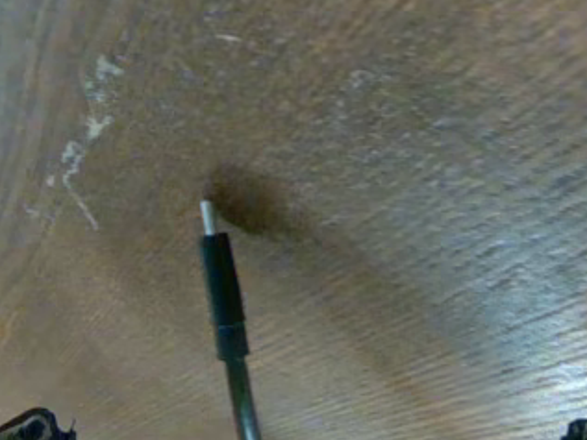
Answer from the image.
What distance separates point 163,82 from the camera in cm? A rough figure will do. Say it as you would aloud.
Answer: eleven centimetres
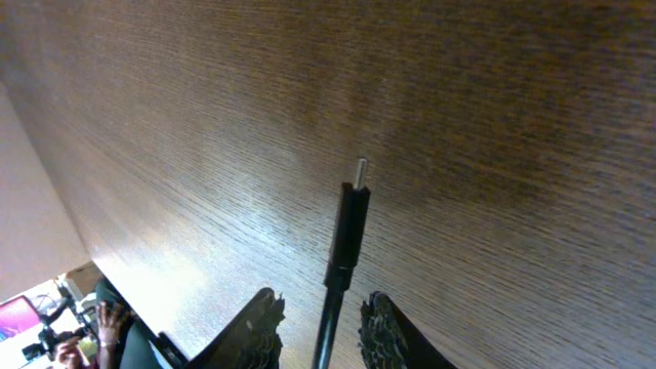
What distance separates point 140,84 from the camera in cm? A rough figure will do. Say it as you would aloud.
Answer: twenty centimetres
